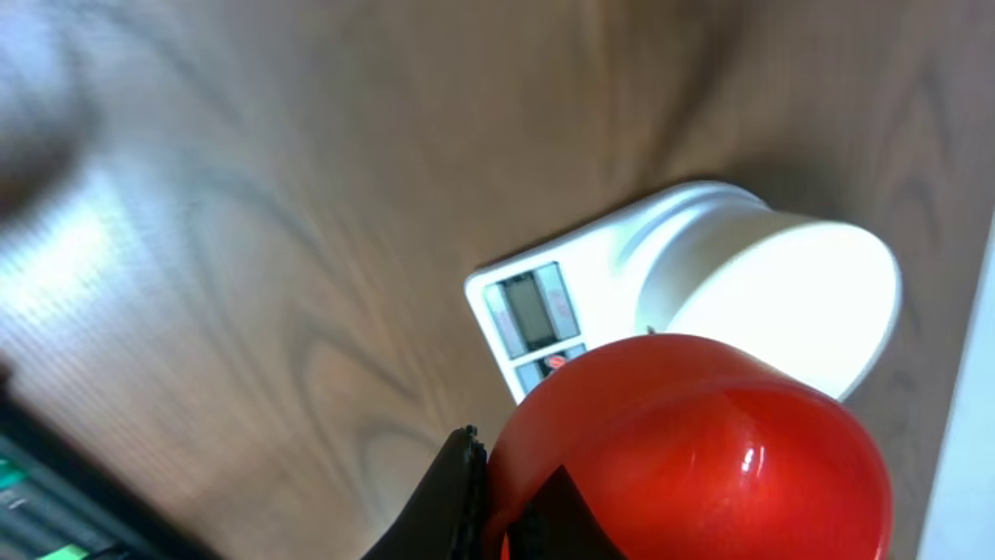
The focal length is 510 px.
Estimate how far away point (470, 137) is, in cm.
29.4
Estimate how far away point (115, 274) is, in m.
0.277
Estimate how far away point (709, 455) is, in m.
0.103
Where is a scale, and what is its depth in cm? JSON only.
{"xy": [703, 265], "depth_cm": 27.2}
